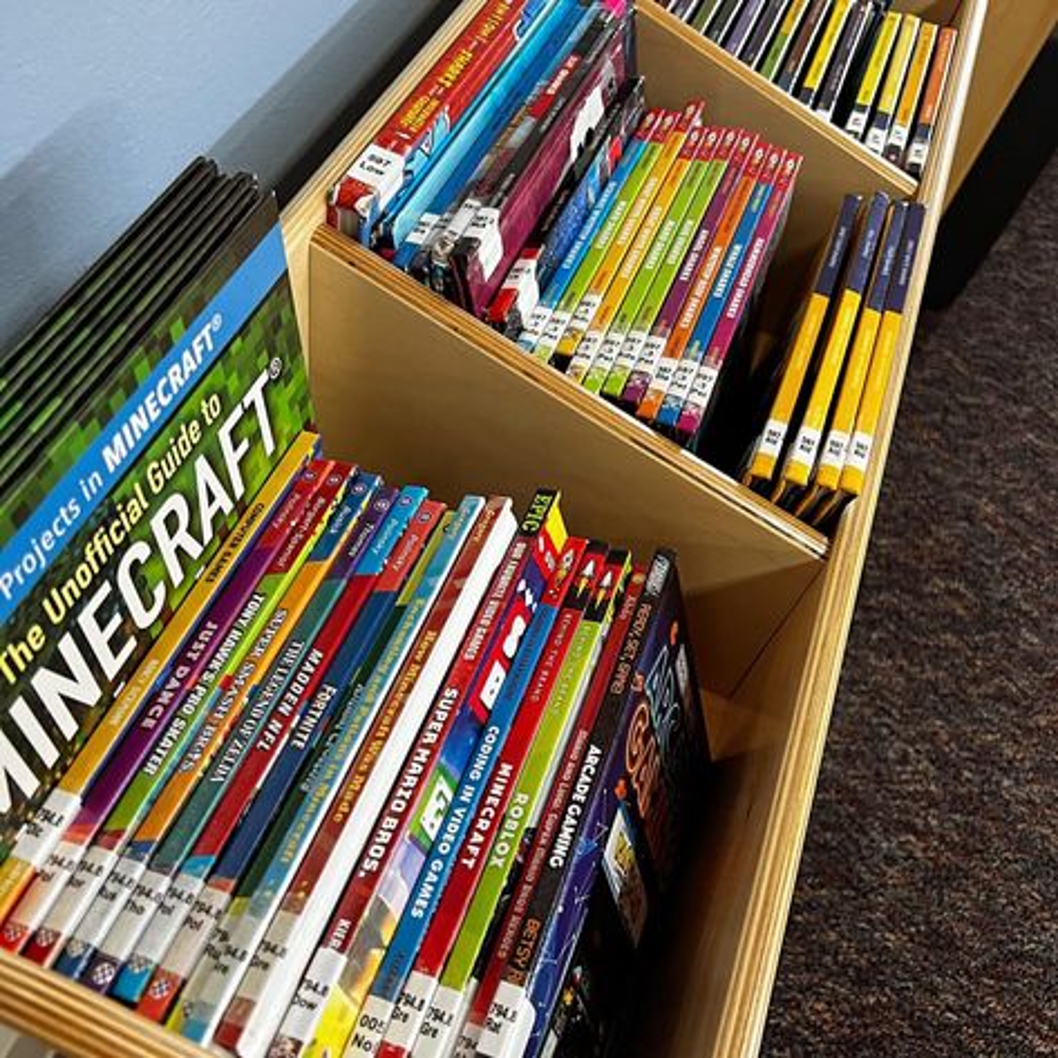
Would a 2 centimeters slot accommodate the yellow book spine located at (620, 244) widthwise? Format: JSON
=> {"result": true}
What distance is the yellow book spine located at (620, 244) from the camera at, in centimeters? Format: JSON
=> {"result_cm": 103.8}
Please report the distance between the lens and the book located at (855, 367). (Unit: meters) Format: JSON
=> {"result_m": 1.007}
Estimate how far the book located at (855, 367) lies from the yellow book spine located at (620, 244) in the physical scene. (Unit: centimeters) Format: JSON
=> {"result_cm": 15.5}
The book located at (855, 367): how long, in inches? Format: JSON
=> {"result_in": 7.2}
